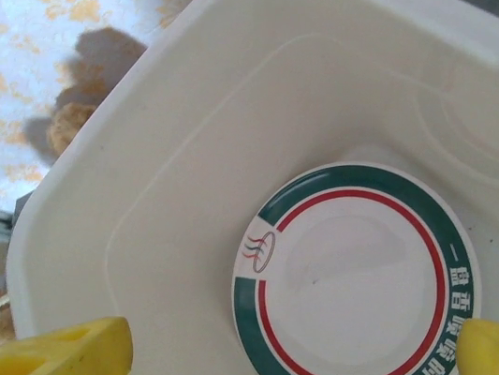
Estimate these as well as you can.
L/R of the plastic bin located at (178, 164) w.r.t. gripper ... Left.
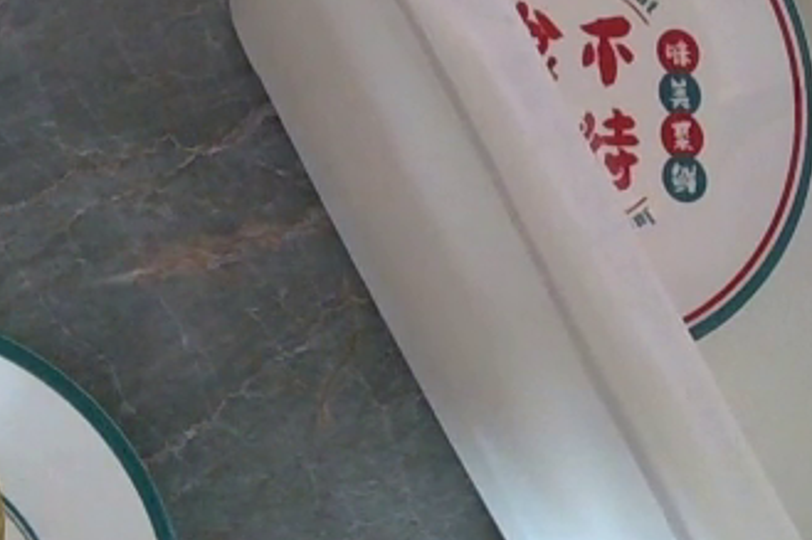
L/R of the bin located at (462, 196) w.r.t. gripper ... Right.
